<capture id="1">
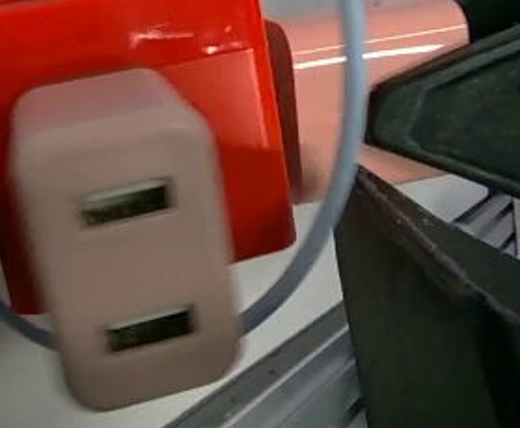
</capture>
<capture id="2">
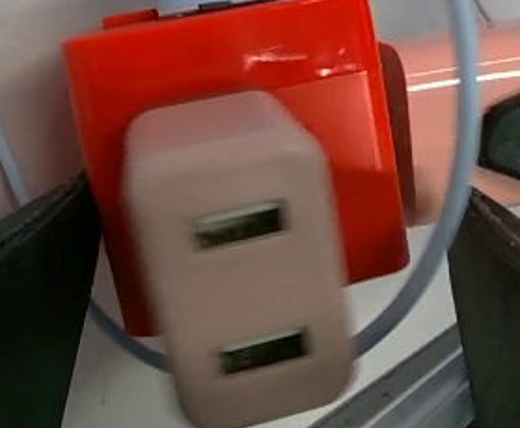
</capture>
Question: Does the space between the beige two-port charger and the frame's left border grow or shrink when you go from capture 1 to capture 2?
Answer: grow

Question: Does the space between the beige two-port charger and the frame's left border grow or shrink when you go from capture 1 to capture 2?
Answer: grow

